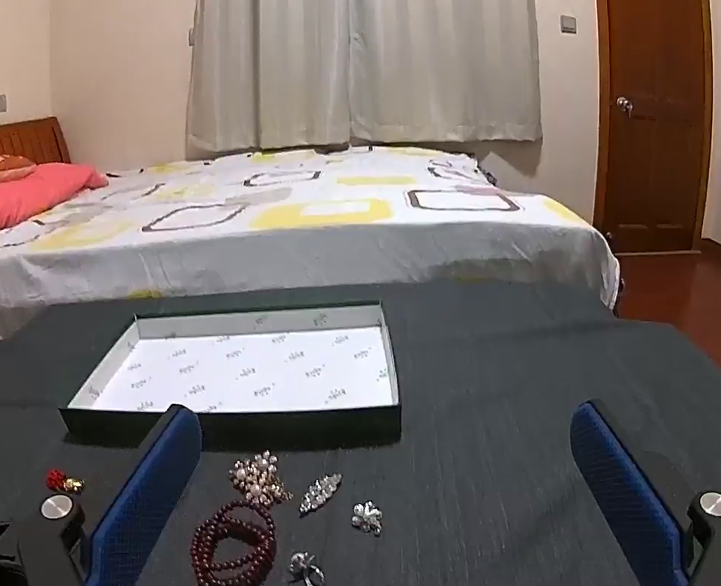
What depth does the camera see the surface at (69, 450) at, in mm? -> 355 mm.
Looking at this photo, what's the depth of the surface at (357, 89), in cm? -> 192.7 cm.
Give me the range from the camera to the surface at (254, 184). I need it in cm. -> 127.9 cm.
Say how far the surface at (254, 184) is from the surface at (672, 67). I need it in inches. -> 88.9 in.
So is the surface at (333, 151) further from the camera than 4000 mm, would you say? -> No.
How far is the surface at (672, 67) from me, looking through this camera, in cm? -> 183.4 cm.
